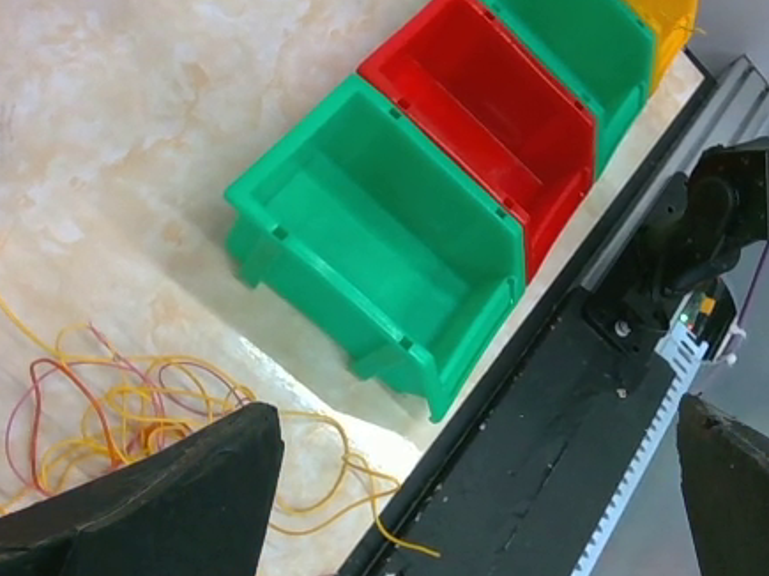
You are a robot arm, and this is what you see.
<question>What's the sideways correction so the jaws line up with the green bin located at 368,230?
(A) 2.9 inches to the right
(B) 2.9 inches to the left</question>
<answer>(B) 2.9 inches to the left</answer>
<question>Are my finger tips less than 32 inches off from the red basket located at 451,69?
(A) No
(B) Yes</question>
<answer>(B) Yes</answer>
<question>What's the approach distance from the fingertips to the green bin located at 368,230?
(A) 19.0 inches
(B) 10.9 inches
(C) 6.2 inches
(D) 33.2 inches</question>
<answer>(B) 10.9 inches</answer>
